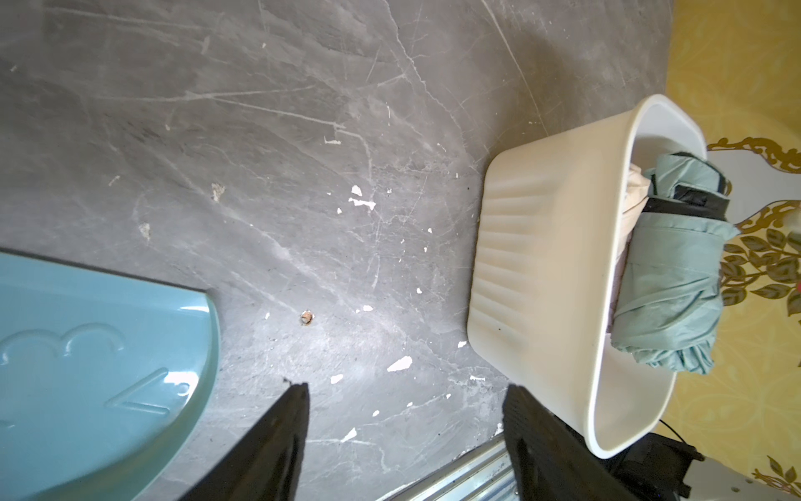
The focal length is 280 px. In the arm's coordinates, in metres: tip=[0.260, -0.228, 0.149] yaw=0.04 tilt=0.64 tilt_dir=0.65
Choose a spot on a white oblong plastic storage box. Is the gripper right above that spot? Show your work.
White oblong plastic storage box: at (555, 183)
Where the gripper would land: (306, 293)
Gap right in the picture ≈ 0.168 m
Gap up in the picture ≈ 0.078 m
Picture right, in the arm's axes = (cos(yaw), sin(yaw)) = (cos(0.04), sin(0.04)) = (0.999, 0.040)
Picture up, in the arm's axes = (-sin(yaw), cos(yaw)) = (-0.040, 0.999)
Move = gap right × picture right + gap up × picture up = 0.168 × (0.999, 0.040) + 0.078 × (-0.040, 0.999) = (0.165, 0.085) m
New position = tip + move = (0.260, -0.228) + (0.165, 0.085) = (0.425, -0.143) m
Distance to move = √(0.165² + 0.085²) = 0.186 m
Lined up (within 0.02 m)? 0.186 ≥ 0.02, so no
